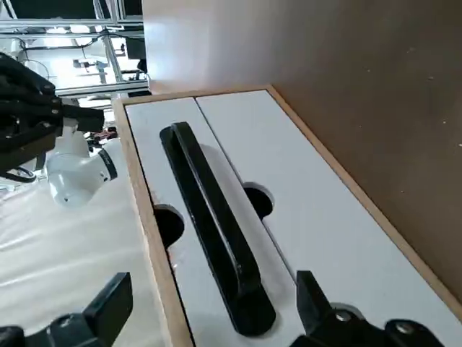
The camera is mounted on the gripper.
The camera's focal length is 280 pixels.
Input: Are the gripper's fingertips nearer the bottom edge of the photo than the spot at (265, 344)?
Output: No.
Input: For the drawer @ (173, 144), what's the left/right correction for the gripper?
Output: It comes to 4.7 centimetres left.
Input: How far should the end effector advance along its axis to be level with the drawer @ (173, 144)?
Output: 11.8 centimetres from the fingertips.
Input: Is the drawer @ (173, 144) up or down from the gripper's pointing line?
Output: Move the gripper up.
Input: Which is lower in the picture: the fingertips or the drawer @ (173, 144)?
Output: The fingertips are lower in the picture.
